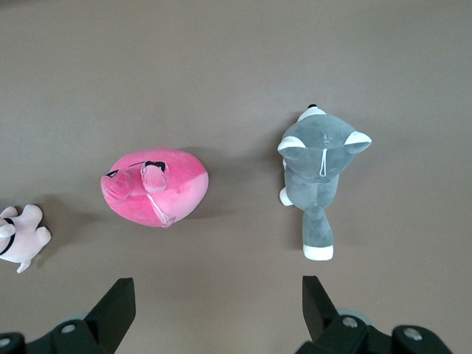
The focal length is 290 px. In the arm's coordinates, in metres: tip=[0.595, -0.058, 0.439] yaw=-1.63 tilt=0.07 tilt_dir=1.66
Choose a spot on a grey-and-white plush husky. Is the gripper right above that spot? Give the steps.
Grey-and-white plush husky: pixel (318, 171)
Where the gripper would land: (244, 180)
Offset right in the image: about 0.123 m
Offset up in the image: about 0.031 m
Image right, in the arm's axes = (cos(yaw), sin(yaw)) = (cos(-1.63), sin(-1.63)) = (-0.059, -0.998)
Image up, in the arm's axes = (-sin(yaw), cos(yaw)) = (0.998, -0.059)
Move = offset right * image right + offset up * image up = 0.123 * (-0.059, -0.998) + 0.031 * (0.998, -0.059) = (0.024, -0.125) m
Goal = tip + move = (0.595, -0.058) + (0.024, -0.125) = (0.619, -0.183) m
Length of the move = sqrt(0.024^2 + (-0.125)^2) = 0.127 m
Lined up (within 0.02 m)? 0.127 >= 0.02, so no
